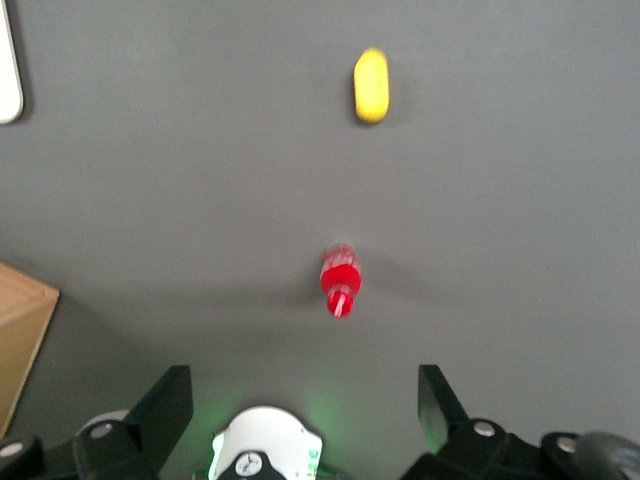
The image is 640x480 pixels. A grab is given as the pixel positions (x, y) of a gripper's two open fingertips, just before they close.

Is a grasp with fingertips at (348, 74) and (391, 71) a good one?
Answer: Yes

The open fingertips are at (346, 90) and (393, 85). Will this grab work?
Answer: Yes

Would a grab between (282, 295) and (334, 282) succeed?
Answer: No

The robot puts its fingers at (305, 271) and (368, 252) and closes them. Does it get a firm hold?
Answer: No

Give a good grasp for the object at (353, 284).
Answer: [[315, 292], [364, 289]]

